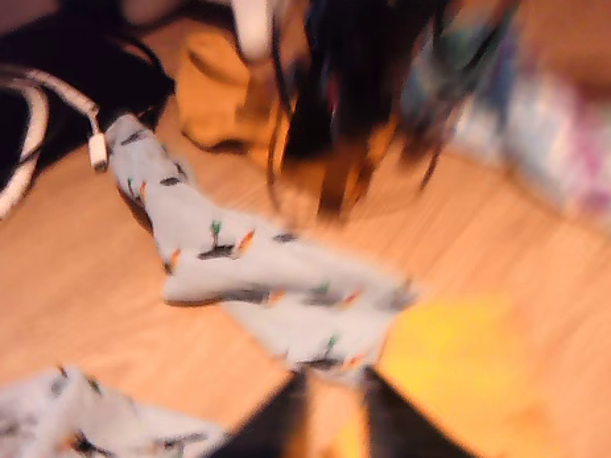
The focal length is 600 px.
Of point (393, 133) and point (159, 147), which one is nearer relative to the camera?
point (159, 147)

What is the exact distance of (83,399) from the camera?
0.869 feet

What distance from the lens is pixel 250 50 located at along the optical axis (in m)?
0.501

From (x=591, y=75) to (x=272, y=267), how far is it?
13.17 inches

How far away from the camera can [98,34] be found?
0.539 meters

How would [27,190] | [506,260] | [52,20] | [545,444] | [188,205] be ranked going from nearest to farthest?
[545,444]
[188,205]
[506,260]
[27,190]
[52,20]

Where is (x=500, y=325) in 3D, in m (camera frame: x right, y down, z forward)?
(0.093, 0.046, 0.282)

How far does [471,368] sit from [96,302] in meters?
0.214

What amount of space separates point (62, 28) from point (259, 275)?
1.185ft

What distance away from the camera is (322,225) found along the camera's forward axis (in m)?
0.383

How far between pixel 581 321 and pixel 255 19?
13.54 inches

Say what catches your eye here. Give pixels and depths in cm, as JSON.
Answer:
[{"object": "printed sock", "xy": [242, 268], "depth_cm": 31.5}]

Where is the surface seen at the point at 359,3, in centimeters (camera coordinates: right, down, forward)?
(2.7, -11.2, 30.3)

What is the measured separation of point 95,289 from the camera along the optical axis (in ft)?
1.160

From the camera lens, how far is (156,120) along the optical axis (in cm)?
46.3

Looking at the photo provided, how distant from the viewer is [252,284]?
319 mm

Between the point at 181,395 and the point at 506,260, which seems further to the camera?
the point at 506,260

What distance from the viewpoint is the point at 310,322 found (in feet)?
1.040
